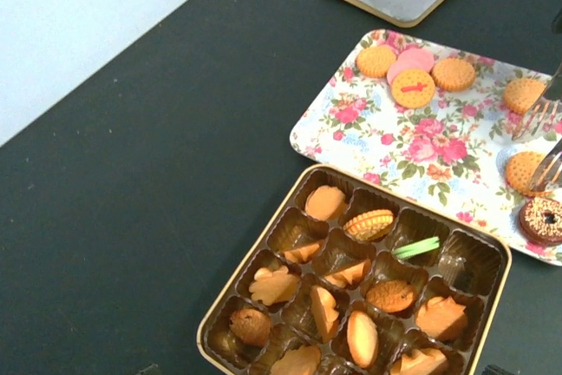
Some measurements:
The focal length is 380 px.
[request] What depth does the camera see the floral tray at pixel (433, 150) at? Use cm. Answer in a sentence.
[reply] The distance from the camera to the floral tray at pixel (433, 150) is 39.0cm.
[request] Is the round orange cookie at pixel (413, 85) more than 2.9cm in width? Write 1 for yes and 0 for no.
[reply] 1
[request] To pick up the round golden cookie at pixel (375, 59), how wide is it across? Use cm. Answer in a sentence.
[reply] The real width of the round golden cookie at pixel (375, 59) is roughly 4.6cm.
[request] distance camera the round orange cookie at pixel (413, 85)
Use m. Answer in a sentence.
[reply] Along the camera's viewing axis, the round orange cookie at pixel (413, 85) is 0.422m out.
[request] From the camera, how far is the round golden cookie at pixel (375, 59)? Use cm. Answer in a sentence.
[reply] The camera is separated from the round golden cookie at pixel (375, 59) by 45.7cm.
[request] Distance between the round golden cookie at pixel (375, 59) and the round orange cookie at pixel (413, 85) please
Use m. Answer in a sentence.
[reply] The round orange cookie at pixel (413, 85) lies at a distance from the round golden cookie at pixel (375, 59) of about 0.065m.
